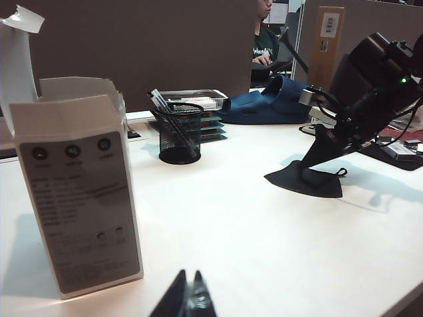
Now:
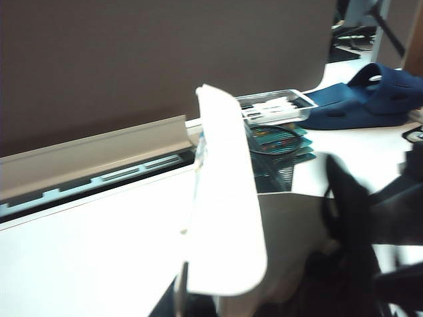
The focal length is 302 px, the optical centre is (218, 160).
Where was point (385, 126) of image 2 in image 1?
[289, 124]
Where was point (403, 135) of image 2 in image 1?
[299, 128]
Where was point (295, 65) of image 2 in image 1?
[223, 76]
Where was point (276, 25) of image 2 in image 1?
[204, 42]
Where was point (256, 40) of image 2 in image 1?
[187, 52]
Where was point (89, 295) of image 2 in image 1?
[20, 204]
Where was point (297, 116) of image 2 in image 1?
[214, 106]
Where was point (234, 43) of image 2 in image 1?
[169, 52]
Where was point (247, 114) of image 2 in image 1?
[174, 103]
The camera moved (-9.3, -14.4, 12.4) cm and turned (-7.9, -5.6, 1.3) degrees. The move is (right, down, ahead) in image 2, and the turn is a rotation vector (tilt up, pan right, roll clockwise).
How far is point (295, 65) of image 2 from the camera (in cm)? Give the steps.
Match in image 1: (223, 76)
Lens distortion: small
Without the rotation = (223, 76) rotated by (7.9, 5.6, -1.3) degrees = (251, 28)
Shift in x = 251 - 295 = -44 px
Pixels from centre = 251 - 218 = 33 px
Depth = (focal length * move right - pixels from centre * move ahead) / shift = (302 * (-9.3) - 33 * 12.4) / (-44) = (-2808.6 - 409.2) / (-44) = -3217.8 / (-44) = 73.1 cm
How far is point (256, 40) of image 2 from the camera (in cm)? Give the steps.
Match in image 1: (187, 52)
Lens distortion: small
Without the rotation = (187, 52) rotated by (7.9, 5.6, -1.3) degrees = (213, 4)
Shift in x = 213 - 256 = -43 px
Pixels from centre = 213 - 218 = -5 px
Depth = (focal length * move right - pixels from centre * move ahead) / shift = (302 * (-9.3) - (-5) * 12.4) / (-43) = (-2808.6 - (-62)) / (-43) = -2746.6 / (-43) = 63.9 cm
